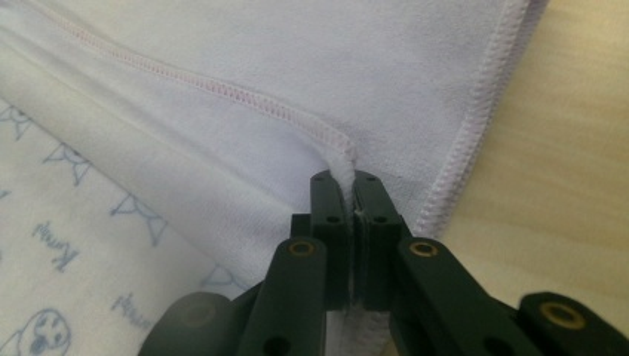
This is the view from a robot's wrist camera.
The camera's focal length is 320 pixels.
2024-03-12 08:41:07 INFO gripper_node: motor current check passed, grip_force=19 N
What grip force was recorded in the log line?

The log recorded a grip force of 19 N.

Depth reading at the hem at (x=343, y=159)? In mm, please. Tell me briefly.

106 millimeters.

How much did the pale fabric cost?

Can't tell from the photo

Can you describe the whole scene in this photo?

A black two-fingered gripper is pinching the stitched edge of a pale, whitish fabric. More fabric with blue printed drawings lies at the lower left, and a light wood-grain surface shows on the right.

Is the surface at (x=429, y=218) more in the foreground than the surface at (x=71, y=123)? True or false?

true

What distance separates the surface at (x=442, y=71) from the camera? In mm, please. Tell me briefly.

That's 125 millimeters.

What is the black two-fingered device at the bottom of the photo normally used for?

Gripping and picking up objects

